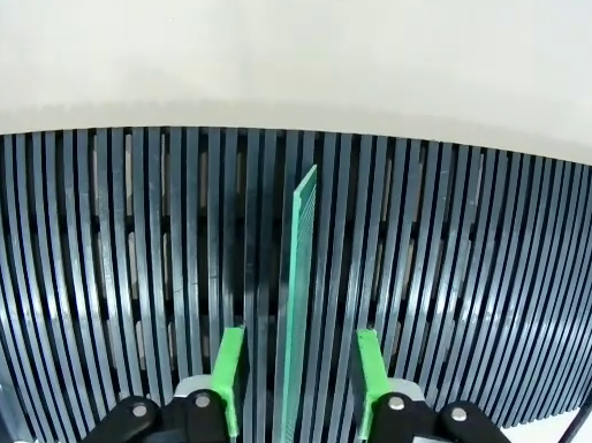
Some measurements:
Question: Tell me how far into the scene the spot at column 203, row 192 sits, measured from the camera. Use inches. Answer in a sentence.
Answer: Seen from the camera, the spot at column 203, row 192 lies at a depth of 6.8 in.

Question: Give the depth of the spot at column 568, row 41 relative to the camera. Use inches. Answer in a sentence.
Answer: From where the picture was taken, the spot at column 568, row 41 is about 7.6 in away.

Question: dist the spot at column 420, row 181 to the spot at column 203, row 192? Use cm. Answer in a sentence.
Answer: Measured in 3D, the distance from the spot at column 420, row 181 to the spot at column 203, row 192 is 9.8 cm.

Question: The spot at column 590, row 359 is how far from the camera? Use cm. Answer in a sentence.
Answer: The spot at column 590, row 359 appears at a camera distance of 23.0 cm.

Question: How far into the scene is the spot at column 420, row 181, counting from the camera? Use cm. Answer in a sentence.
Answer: In this image, the depth of the spot at column 420, row 181 is roughly 18.4 cm.

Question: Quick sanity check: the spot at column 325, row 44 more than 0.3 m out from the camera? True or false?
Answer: False

